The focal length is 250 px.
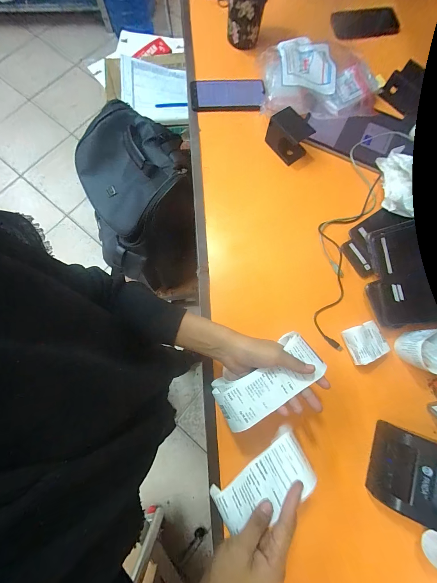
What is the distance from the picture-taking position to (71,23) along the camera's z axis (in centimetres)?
141.8

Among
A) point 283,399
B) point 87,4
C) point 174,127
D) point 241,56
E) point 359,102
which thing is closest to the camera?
point 283,399

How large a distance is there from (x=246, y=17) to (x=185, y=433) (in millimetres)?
1392

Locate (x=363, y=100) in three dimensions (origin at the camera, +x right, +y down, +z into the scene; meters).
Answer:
(0.320, -0.420, 0.544)

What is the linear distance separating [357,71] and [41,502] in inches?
36.22

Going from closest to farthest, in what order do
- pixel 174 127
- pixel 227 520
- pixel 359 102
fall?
pixel 227 520 → pixel 359 102 → pixel 174 127

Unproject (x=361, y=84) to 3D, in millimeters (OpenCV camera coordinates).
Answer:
(304, -443, 527)

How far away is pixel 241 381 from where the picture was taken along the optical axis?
12.19 inches

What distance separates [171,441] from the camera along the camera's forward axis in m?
1.113

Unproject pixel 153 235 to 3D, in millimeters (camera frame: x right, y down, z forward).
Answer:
(-160, -138, 608)

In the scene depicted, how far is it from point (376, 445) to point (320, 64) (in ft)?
2.409

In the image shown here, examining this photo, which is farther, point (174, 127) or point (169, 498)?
point (169, 498)

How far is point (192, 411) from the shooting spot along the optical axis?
112.4 centimetres

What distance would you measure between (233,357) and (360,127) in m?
0.583

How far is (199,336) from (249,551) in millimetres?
211

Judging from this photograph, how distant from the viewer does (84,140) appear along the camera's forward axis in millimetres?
589

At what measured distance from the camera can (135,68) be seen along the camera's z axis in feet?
2.511

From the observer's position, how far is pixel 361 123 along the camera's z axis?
0.545m

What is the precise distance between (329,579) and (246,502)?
309 mm

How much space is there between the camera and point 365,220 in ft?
1.550

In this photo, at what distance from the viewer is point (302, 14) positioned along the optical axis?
68.8 centimetres

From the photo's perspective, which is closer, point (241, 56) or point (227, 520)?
point (227, 520)

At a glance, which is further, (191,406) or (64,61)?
(64,61)
